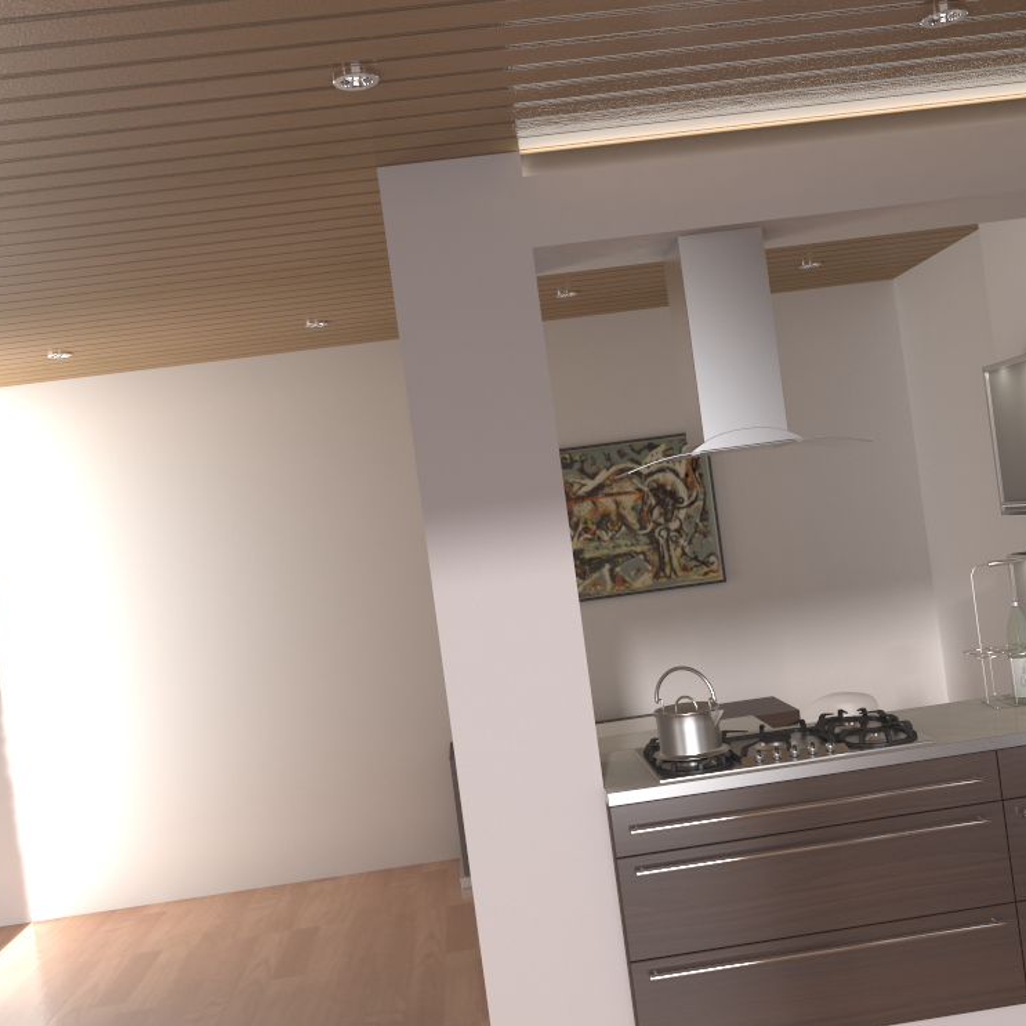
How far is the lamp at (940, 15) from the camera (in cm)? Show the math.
Edges: (922, 18), (967, 16)
True size ≈ 10.2 cm
Size in the image = √((967 - 922)² + (18 - 16)²) = 45 px
Focal length ≈ 1220 px
Depth = focal length × true size / size in the image = 1220 × 10.2 / 45 = 276.5 cm
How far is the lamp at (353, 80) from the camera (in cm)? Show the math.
Edges: (333, 83), (379, 78)
True size ≈ 10.4 cm
Size in the image = √((379 - 333)² + (83 - 78)²) = 46 px
Depth = focal length × true size / size in the image = 1220 × 10.4 / 46 = 275.8 cm
